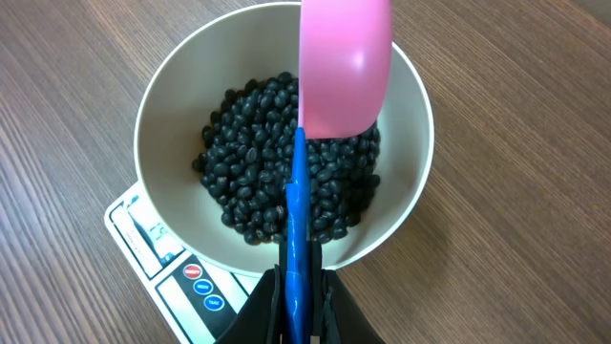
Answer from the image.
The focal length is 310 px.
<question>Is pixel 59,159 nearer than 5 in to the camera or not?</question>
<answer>nope</answer>
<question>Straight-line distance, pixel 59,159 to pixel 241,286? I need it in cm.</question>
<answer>21.5 cm</answer>
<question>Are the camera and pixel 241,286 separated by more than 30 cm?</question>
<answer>nope</answer>
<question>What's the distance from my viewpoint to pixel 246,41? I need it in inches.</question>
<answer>8.4 in</answer>
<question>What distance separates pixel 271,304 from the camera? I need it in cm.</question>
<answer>7.2 cm</answer>
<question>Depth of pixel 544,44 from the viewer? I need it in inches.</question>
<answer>11.6 in</answer>
